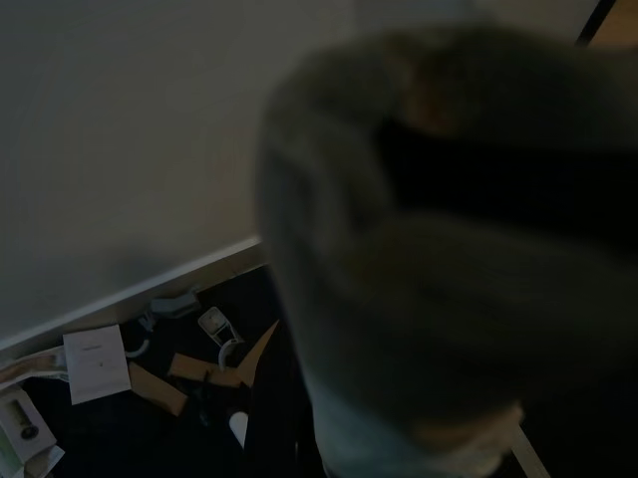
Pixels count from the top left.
Find the distance between pixel (332,395) and the camera.
Around 3.1 inches
Quick one: depth of the white card at (97,363)?
Around 26.8 inches
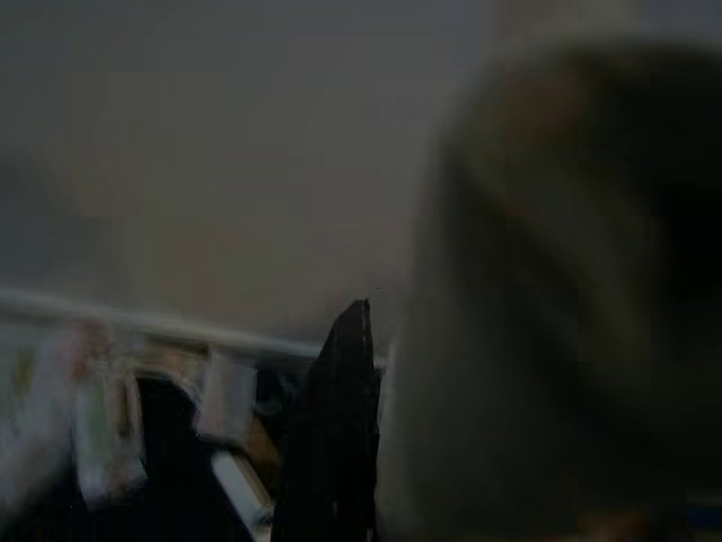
Find the distance between pixel (345,342) and the camera.
Around 3.4 inches
Quick one: depth of pixel (176,353)?
Around 27.0 inches
